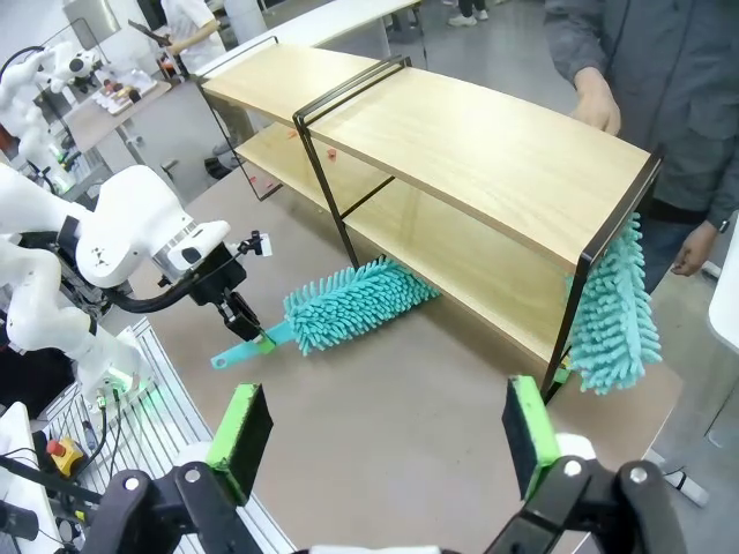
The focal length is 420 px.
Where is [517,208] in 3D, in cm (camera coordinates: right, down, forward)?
(13.8, -7.2, 37.0)

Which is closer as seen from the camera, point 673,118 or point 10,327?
point 673,118

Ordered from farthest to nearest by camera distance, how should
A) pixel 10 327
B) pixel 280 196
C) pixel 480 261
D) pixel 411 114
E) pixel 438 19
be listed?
pixel 438 19 > pixel 280 196 > pixel 10 327 > pixel 480 261 > pixel 411 114

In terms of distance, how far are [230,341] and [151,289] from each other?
31.0 cm

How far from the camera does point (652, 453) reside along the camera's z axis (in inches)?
44.91

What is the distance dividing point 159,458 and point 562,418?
82.3cm

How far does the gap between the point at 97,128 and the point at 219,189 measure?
4.066ft

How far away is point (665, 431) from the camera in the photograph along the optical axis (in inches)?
46.26

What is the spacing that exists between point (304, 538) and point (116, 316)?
2040 mm

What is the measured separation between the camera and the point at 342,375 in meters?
0.686

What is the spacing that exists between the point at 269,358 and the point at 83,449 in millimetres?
640

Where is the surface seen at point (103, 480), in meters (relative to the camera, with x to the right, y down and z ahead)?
(-0.645, 0.472, 0.784)

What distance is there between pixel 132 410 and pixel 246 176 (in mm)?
690

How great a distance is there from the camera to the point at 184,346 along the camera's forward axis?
0.798 meters

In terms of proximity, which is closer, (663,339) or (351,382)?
(351,382)

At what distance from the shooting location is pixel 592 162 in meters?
0.387

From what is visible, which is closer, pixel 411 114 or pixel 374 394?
pixel 411 114

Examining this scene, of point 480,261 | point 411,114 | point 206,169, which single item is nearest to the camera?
point 411,114

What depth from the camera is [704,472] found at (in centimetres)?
98.5

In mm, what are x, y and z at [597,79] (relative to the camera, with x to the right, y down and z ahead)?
(378, -344, 563)

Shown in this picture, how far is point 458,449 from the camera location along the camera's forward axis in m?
0.567

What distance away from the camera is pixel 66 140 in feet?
7.503

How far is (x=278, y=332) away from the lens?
65.1 cm
